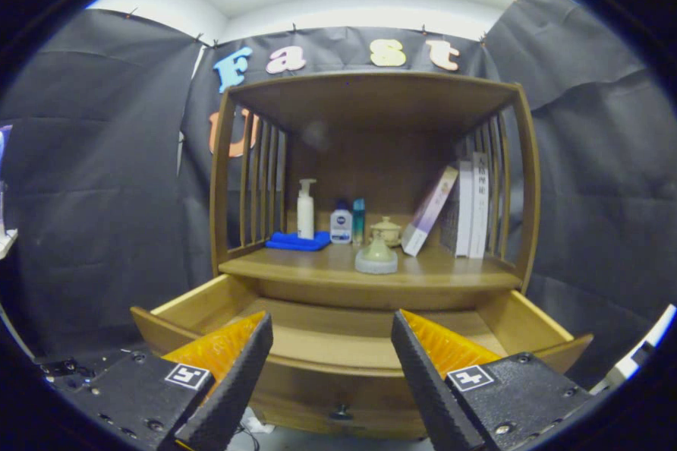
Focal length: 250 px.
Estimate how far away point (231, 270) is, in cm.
39.7
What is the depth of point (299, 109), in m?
0.491
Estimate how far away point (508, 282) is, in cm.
31.4
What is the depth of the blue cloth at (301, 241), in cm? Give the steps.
True span ≈ 16.6 cm
Opposite edges: (265, 242), (330, 241)
Apparent span = √((330 − 265)² + (242 − 241)²) = 65 px
Depth = focal length × true span / apparent span = 250 × 16.6 / 65 = 63.8 cm
